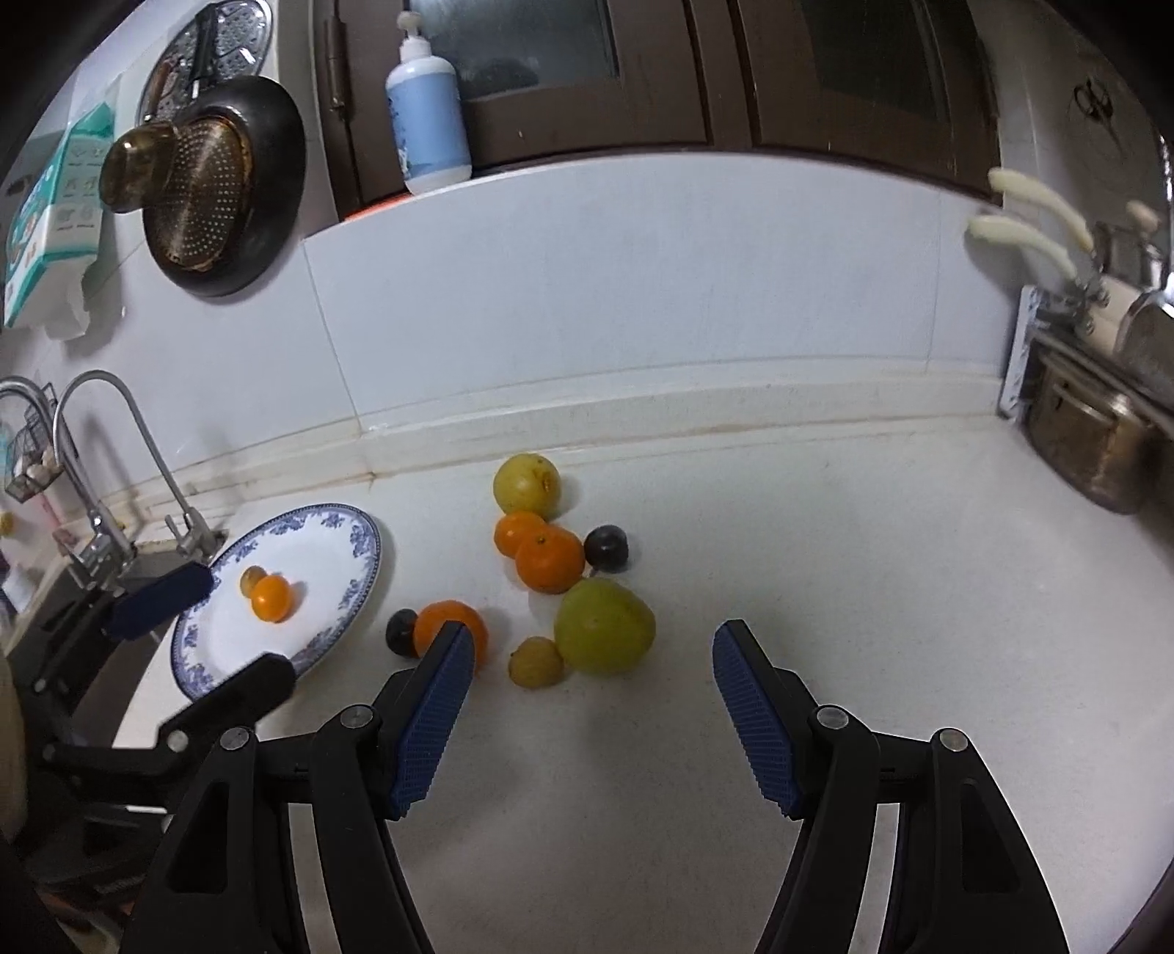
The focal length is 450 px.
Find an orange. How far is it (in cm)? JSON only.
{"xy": [548, 561], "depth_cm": 25.2}
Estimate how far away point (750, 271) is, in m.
0.321
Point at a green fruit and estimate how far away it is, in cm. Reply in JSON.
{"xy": [605, 627], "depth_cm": 19.4}
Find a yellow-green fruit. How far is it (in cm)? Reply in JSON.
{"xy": [527, 481], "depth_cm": 30.0}
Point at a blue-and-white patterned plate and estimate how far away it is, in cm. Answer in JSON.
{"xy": [323, 548], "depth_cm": 32.4}
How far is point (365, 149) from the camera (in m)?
0.288
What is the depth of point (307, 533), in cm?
34.2
